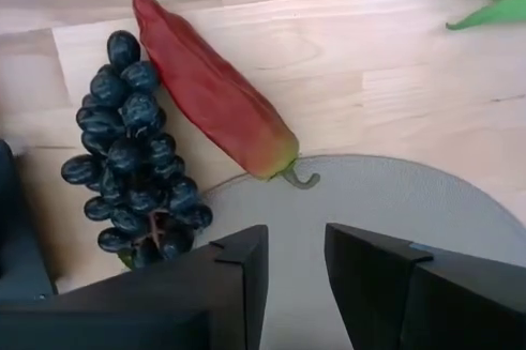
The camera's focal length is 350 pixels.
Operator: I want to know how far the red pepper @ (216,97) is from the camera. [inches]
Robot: Around 7.7 in.
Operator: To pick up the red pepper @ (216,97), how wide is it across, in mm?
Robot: Best guess: 40 mm.
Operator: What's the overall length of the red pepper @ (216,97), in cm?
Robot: I make the red pepper @ (216,97) about 14.6 cm.
